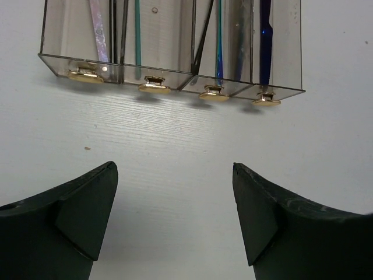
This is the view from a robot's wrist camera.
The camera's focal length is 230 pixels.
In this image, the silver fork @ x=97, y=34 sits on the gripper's left.
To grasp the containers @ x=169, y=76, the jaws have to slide left.
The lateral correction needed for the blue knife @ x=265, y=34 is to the right.
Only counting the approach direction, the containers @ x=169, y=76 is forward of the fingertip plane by 15.0 cm.
